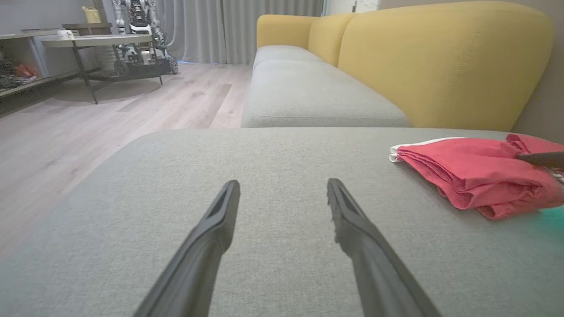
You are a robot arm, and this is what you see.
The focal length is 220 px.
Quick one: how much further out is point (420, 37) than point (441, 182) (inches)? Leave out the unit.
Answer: 17.7
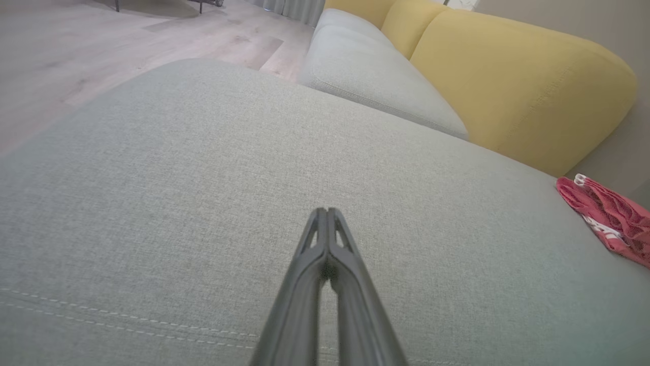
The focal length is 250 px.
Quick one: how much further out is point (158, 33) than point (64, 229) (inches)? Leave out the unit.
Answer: 49.1
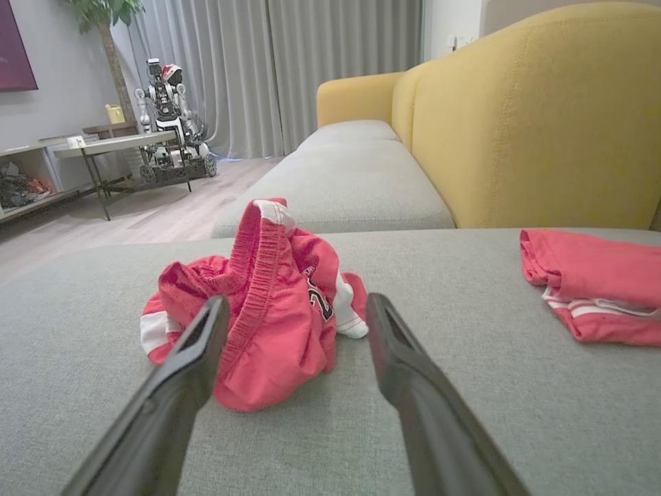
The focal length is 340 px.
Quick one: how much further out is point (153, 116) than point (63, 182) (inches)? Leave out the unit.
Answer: 21.3
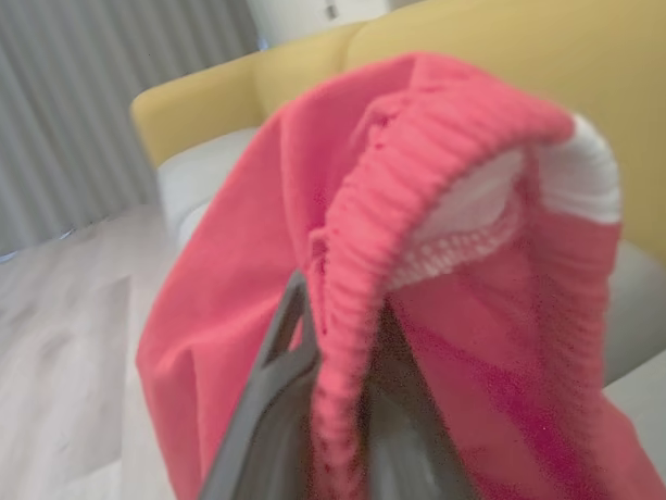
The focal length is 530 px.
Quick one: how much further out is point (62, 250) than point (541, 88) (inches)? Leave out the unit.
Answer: 80.5
